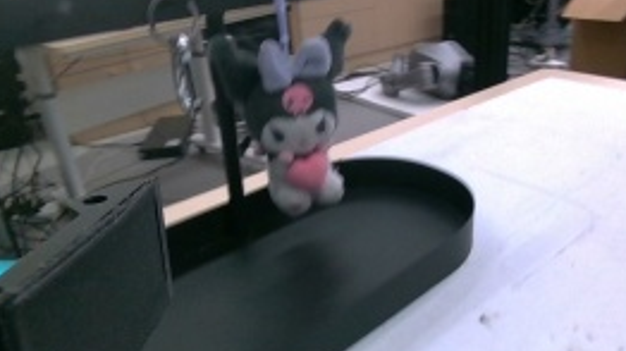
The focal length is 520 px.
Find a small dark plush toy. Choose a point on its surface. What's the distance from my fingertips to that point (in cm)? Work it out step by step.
Where the fingertips would meet: pixel (407, 205), depth ~ 11.4 cm
Small dark plush toy: pixel (275, 82), depth ~ 31.9 cm
Ahead = object depth - fingertip depth = 31.9 - 11.4 = 20.5 cm
Right of the fingertips ~ -6.3 cm
Down from the fingertips ~ -6.2 cm
Straight-line distance = sqrt(ahead**2 + right**2 + down**2) = sqrt(20.5**2 + (-6.3)**2 + (-6.2)**2) = 22.3 cm
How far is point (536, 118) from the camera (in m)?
0.61
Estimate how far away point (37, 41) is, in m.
0.25
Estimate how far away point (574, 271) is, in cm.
34.5
